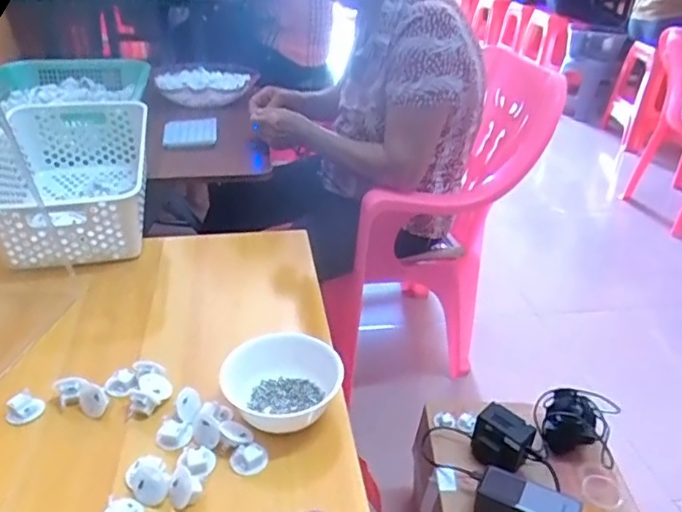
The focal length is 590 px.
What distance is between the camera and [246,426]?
21.68 inches

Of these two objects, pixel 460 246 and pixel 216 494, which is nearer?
pixel 216 494

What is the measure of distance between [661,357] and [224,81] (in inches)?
50.23

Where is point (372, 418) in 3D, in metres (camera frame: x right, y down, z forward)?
(0.070, 0.358, 1.294)

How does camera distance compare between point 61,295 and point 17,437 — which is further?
point 61,295

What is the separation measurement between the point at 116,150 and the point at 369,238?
45.4cm

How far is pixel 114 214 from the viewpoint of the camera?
761 millimetres

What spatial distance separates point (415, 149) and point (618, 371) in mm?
866

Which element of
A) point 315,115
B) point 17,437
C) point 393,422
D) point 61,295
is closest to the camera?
point 17,437

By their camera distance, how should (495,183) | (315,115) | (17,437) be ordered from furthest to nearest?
(315,115) > (495,183) > (17,437)

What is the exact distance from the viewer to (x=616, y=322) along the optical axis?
1.537 m

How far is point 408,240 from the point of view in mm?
1113

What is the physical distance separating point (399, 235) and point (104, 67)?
721 mm

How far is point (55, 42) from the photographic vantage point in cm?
142.5

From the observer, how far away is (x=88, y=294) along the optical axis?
77.5cm

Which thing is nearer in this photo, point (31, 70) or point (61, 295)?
point (61, 295)

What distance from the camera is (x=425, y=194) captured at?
1.044 metres

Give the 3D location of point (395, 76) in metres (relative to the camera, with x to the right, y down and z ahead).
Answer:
(0.089, -0.290, 0.942)

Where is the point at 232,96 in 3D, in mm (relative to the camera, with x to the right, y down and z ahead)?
(-241, -356, 1319)

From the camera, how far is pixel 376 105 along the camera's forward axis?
103.2cm

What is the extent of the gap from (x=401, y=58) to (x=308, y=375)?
565 mm

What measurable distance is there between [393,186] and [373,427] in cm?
55.3

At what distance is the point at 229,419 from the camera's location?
22.12 inches
